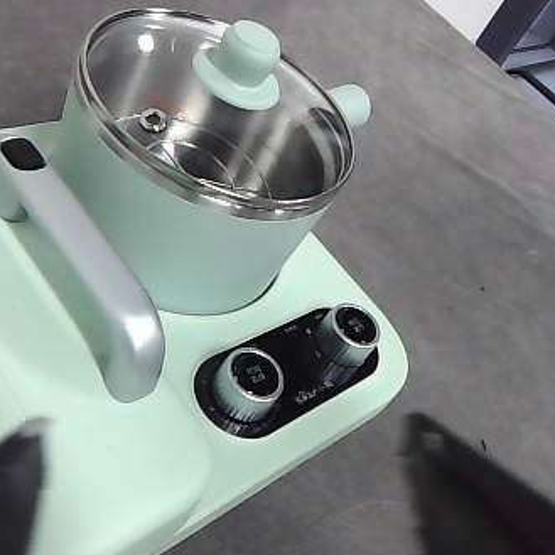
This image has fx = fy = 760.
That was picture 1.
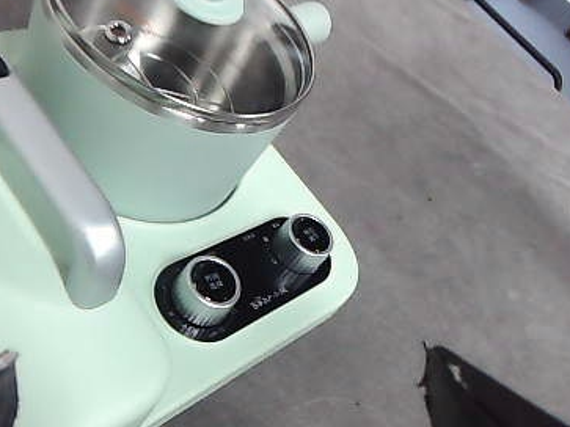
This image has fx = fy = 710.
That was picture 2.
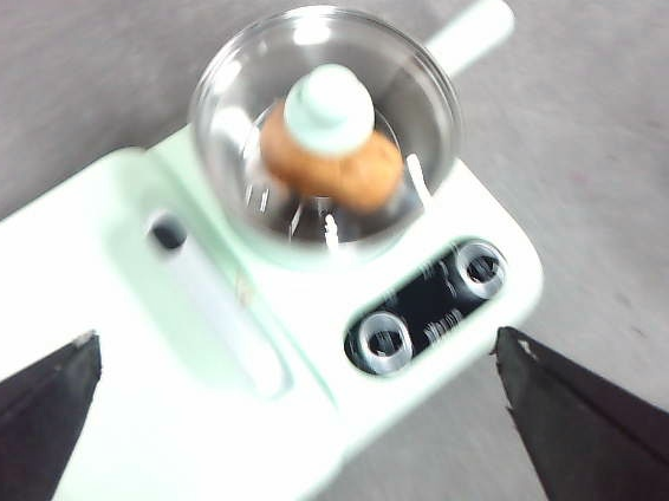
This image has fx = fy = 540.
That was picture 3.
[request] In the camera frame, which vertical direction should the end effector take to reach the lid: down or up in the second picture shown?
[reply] up
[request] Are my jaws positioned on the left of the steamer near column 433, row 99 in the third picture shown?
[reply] yes
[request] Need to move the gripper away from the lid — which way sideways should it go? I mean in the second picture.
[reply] right
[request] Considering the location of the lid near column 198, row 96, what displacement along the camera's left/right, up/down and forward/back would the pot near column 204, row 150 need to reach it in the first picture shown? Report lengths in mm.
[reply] left by 3, up by 27 and back by 8
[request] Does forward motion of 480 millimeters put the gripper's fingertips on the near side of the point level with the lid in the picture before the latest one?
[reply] no
